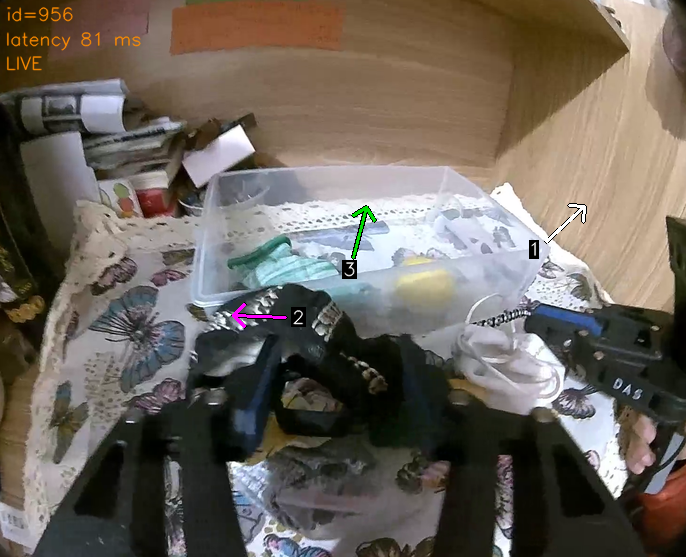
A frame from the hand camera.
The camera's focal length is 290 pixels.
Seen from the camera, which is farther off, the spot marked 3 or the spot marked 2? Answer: Measured from the camera, the farther of the spot marked 3 and the spot marked 2 is the spot marked 3.
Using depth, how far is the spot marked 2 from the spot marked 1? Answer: The spot marked 1 lies at a distance from the spot marked 2 of about 46.4 cm.
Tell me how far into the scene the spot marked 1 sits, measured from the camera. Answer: The image puts the spot marked 1 at a depth of 31.1 cm.
